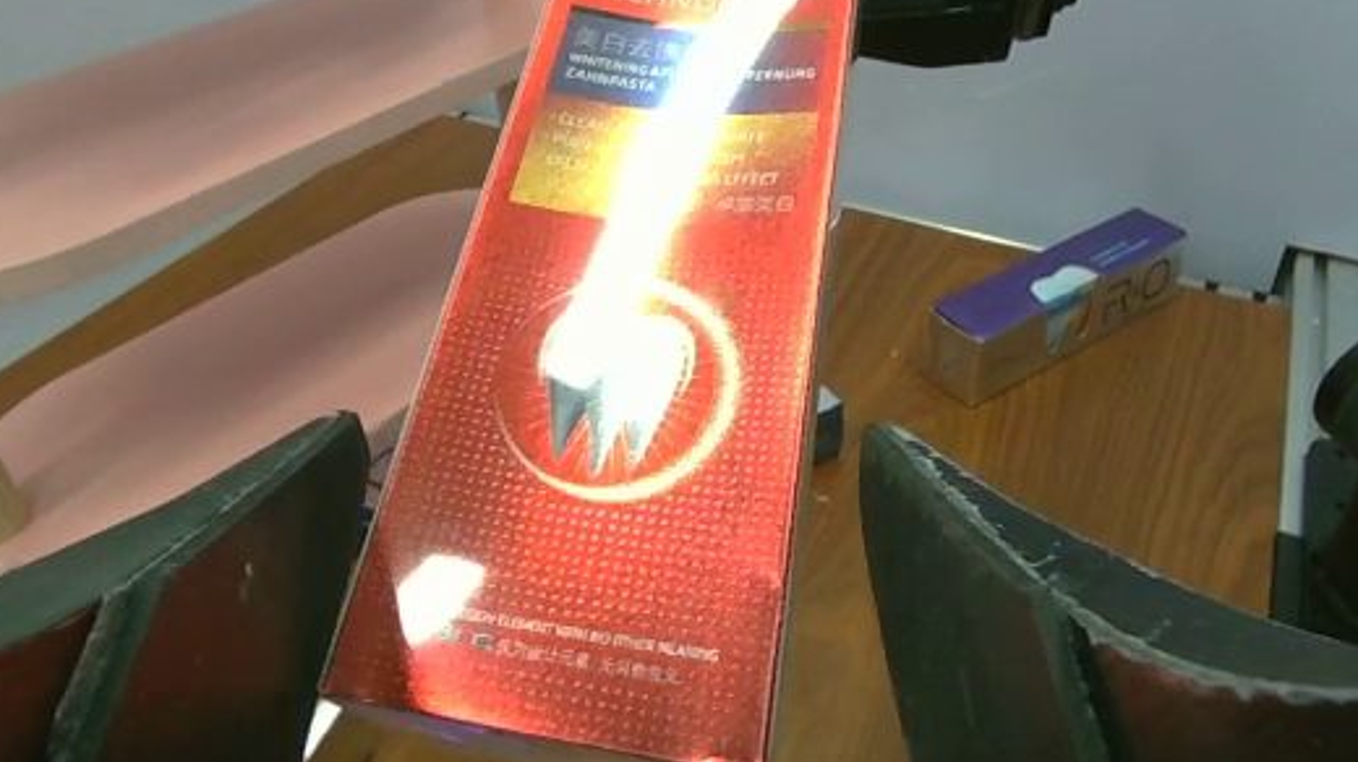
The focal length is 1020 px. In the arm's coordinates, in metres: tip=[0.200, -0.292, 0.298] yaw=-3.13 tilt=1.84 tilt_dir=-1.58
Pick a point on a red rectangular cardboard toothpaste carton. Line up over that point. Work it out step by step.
Red rectangular cardboard toothpaste carton: pixel (573, 598)
Spot straight below the gripper: (610, 450)
Gap right in the image ~ -0.003 m
Gap up in the image ~ -0.027 m
Image right, in the arm's axes = (cos(yaw), sin(yaw)) = (cos(-3.13), sin(-3.13)) = (-1.000, -0.012)
Image up, in the arm's axes = (-sin(yaw), cos(yaw)) = (0.012, -1.000)
Move = gap right * image right + gap up * image up = -0.003 * (-1.000, -0.012) + (-0.027) * (0.012, -1.000) = (0.003, 0.027) m
Target = tip + move = (0.200, -0.292) + (0.003, 0.027) = (0.203, -0.265) m
Distance to move = sqrt(0.003**2 + 0.027**2) = 0.027 m
Lined up before moving (within 0.02 m)? 0.027 >= 0.02, so no
